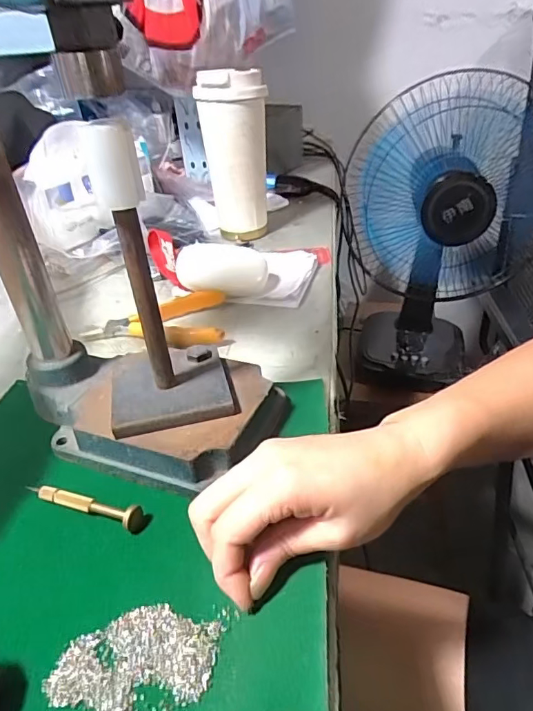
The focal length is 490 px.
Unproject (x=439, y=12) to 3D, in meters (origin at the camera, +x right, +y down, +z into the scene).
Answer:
(0.380, -0.749, 1.113)

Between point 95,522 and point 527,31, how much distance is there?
48.00 inches

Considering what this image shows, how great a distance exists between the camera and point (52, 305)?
0.362 m

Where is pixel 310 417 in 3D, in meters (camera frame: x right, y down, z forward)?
(0.033, 0.046, 0.361)

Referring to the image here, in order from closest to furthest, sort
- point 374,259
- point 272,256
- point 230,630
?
point 230,630 < point 272,256 < point 374,259

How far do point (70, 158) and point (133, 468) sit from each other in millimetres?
459

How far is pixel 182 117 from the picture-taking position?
81.4 cm

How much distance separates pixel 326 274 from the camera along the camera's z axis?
0.573m

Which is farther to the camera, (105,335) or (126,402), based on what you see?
(105,335)

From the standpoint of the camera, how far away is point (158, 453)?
30.8 cm

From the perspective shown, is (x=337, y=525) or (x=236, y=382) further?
(x=236, y=382)

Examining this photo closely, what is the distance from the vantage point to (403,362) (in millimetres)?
894

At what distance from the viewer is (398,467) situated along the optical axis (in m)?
0.257

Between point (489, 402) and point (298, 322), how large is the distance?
22.6 cm

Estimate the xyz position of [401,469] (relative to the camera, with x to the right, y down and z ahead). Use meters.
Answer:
(0.072, 0.061, 0.258)

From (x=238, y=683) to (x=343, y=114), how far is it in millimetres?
1196

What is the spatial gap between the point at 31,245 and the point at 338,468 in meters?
0.249

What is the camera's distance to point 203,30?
64.2cm

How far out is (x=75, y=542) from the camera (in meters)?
0.294

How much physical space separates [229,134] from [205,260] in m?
0.176

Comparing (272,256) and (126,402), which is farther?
(272,256)

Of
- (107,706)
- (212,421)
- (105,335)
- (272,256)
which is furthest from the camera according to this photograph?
(272,256)

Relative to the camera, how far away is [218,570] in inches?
9.48
